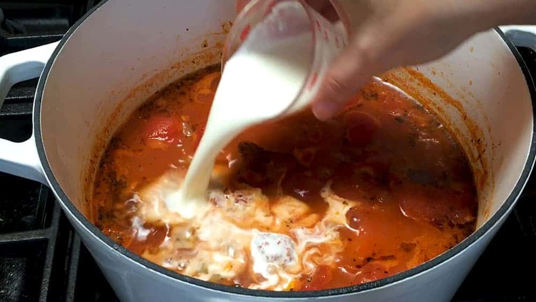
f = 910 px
In this picture, how far from the camera is pixel (109, 137) in cm? Return JSON. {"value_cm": 62.1}
Can you tell how far pixel (470, 61) is from the camera in cm? Return JSON. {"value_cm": 60.5}
dist pixel (470, 61) to the tomato chunk at (162, 129) in cm? Return JSON. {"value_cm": 21.2}
